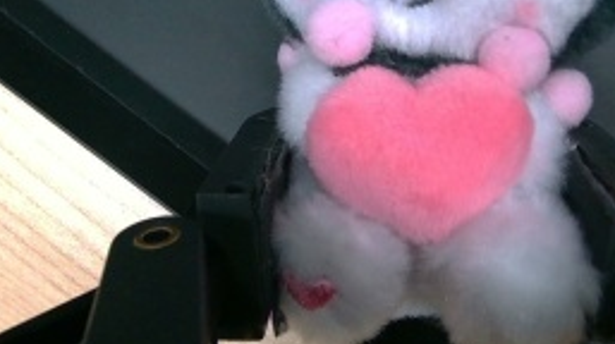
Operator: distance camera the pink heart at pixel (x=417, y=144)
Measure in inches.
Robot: 2in
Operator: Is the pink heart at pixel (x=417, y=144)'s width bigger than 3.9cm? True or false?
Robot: False
